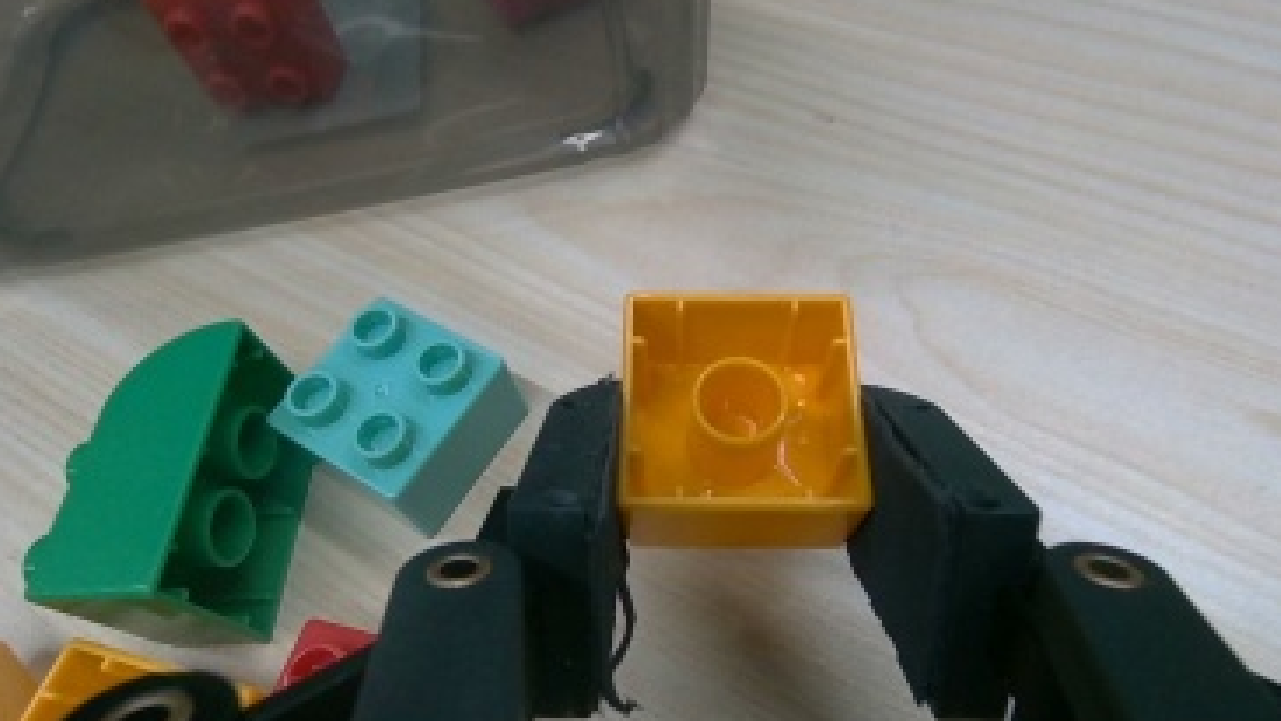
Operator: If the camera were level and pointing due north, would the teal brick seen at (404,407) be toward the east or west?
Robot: west
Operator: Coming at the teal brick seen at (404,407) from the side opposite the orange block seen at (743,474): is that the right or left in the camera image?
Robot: left
